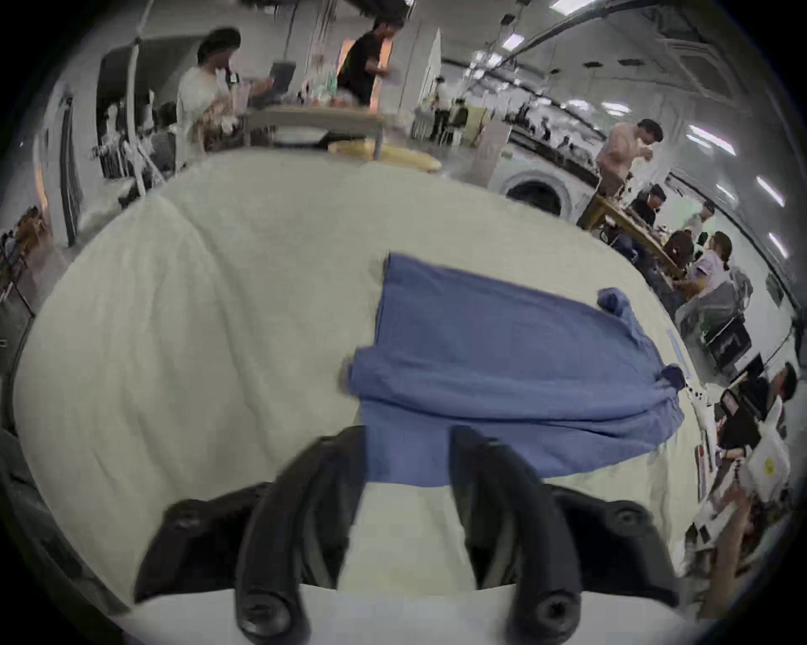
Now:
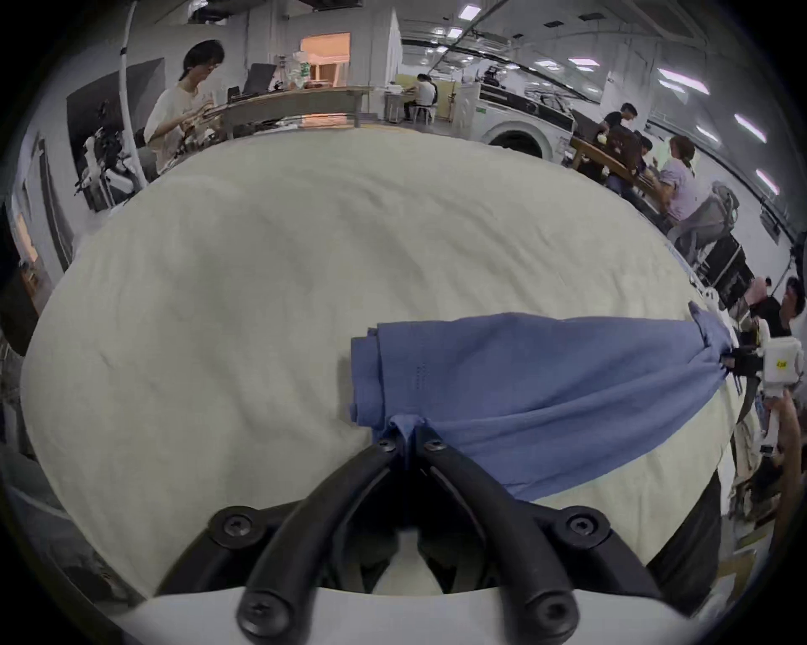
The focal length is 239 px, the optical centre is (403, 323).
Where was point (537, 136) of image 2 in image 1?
[559, 190]
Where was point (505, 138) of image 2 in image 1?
[526, 188]
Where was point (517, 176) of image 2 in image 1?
[532, 266]
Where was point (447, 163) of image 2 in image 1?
[457, 247]
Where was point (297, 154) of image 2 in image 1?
[295, 205]
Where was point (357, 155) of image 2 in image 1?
[359, 223]
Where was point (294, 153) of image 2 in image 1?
[292, 203]
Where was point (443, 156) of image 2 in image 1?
[456, 229]
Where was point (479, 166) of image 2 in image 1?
[493, 249]
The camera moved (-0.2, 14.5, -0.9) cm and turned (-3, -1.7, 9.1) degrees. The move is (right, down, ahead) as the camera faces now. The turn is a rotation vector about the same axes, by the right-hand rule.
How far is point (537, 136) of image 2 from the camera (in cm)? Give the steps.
Match in image 1: (559, 190)
Lens distortion: too large to triangulate
Depth ≈ 89.7 cm
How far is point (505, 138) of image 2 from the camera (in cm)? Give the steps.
Match in image 1: (526, 188)
Lens distortion: too large to triangulate
Depth ≈ 95.7 cm
